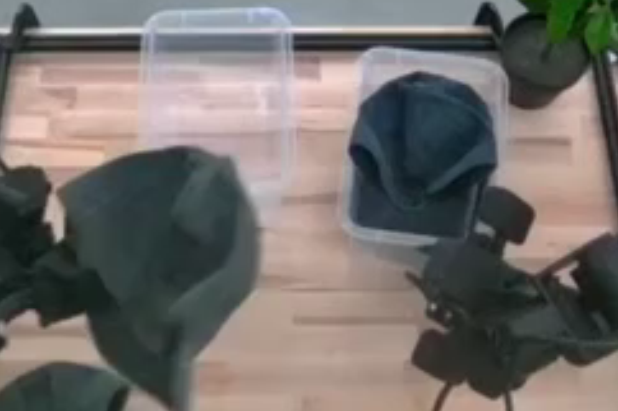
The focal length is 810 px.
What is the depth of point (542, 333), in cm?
63.1
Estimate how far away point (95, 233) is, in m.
0.720
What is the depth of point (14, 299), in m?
0.618
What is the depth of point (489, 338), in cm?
63.8
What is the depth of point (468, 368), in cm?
66.0
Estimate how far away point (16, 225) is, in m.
0.639
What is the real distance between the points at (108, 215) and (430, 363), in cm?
32.2
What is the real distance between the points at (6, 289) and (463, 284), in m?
0.381
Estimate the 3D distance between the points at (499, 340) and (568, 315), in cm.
6.2
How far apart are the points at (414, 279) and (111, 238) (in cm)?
30.4
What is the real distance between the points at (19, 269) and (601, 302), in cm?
45.1
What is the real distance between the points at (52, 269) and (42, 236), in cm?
5.2
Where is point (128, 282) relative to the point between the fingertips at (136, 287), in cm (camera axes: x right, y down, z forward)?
-0.5, -0.4, -0.3
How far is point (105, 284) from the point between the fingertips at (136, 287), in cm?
2.3
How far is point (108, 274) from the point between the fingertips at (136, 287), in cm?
2.4
